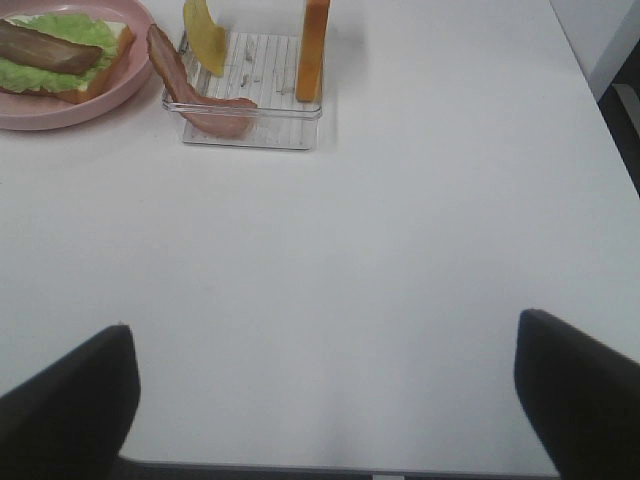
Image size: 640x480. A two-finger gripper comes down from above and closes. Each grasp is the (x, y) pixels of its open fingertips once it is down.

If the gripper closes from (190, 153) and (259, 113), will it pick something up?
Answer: Yes

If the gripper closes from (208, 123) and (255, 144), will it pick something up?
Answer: No

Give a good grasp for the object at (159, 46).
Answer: [[226, 143], [227, 95]]

